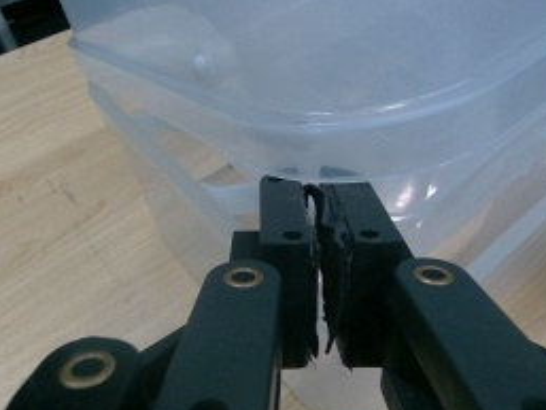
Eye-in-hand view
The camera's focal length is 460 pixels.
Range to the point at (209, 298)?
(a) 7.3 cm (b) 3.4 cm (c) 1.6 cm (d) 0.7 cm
(a)
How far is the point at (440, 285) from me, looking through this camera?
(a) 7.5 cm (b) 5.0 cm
(a)
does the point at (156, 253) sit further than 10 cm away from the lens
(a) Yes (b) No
(a)
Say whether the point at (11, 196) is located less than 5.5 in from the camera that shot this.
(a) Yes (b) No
(b)
